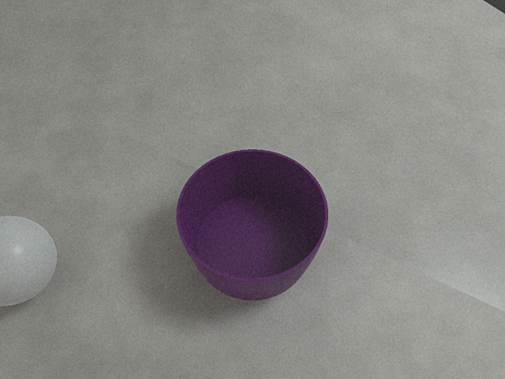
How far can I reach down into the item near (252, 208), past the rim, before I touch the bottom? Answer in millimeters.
57
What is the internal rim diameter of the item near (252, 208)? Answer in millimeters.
108
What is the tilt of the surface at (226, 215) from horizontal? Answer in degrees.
0
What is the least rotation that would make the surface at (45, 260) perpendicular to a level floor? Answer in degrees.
12
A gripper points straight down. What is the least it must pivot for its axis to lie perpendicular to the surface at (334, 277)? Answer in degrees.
0
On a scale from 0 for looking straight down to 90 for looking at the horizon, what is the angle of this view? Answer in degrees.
33
